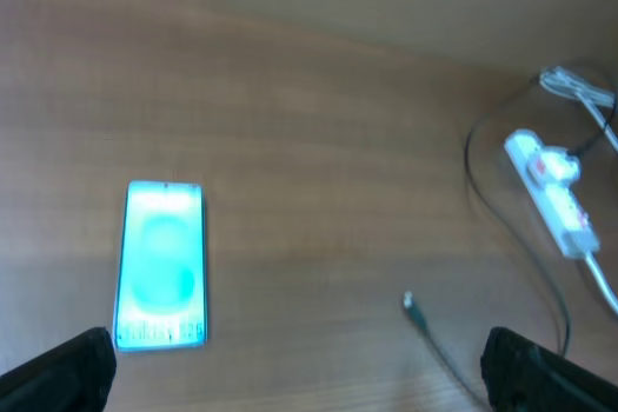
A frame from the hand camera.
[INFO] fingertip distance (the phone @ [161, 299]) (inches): 9.9
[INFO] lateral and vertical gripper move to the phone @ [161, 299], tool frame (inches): 4.6 left; 5.1 down
